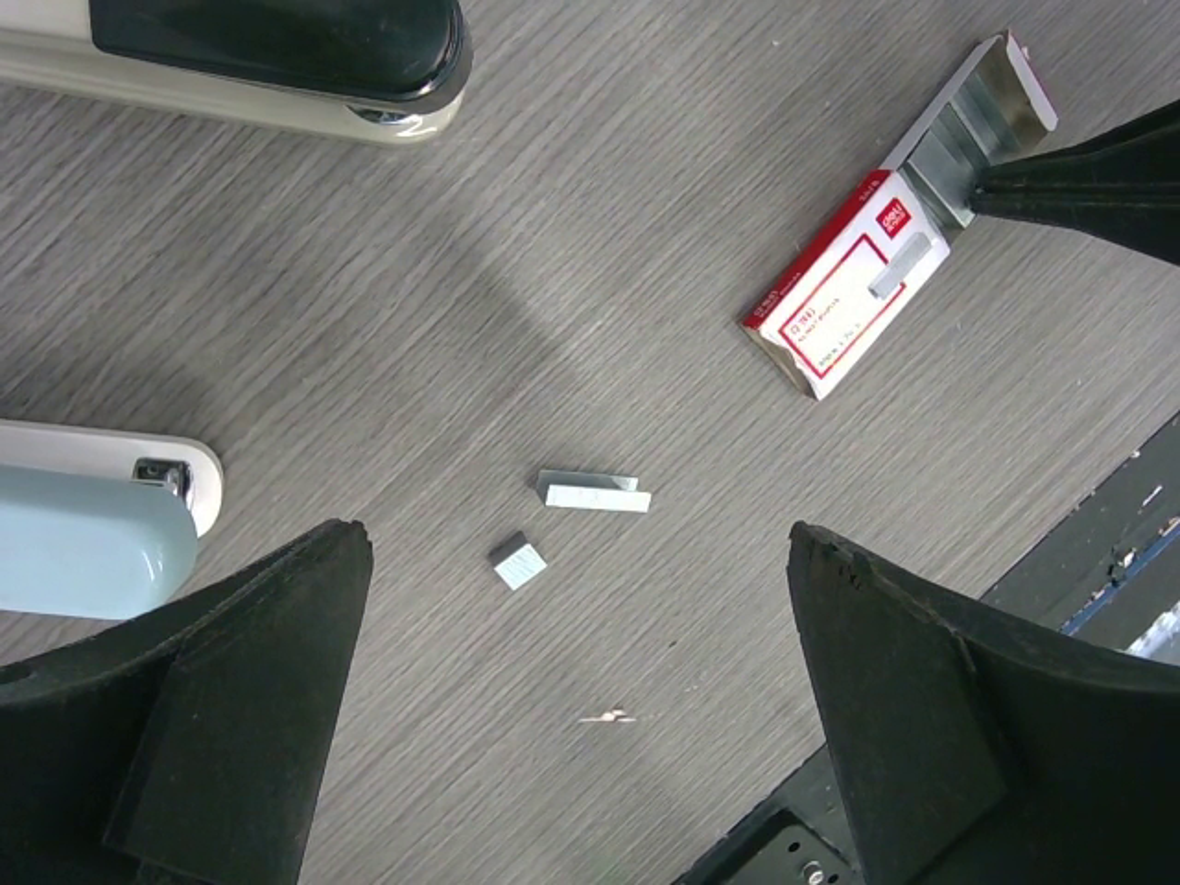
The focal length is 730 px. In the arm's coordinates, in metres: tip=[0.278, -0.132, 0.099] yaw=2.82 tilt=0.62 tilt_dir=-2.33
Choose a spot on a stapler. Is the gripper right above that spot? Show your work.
Stapler: at (83, 554)
Spot straight below the gripper: (498, 421)
Gap right in the image ≈ -0.099 m
Gap up in the image ≈ -0.006 m
Image right, in the arm's axes = (cos(yaw), sin(yaw)) = (cos(2.82), sin(2.82)) = (-0.949, 0.316)
Image up, in the arm's axes = (-sin(yaw), cos(yaw)) = (-0.316, -0.949)
Move = gap right · image right + gap up · image up = -0.099 · (-0.949, 0.316) + (-0.006) · (-0.316, -0.949) = (0.096, -0.026) m
Target = tip + move = (0.278, -0.132) + (0.096, -0.026) = (0.374, -0.158) m
Distance to move = √(0.096² + (-0.026)²) = 0.099 m
Lined up (within 0.02 m)? 0.099 ≥ 0.02, so no
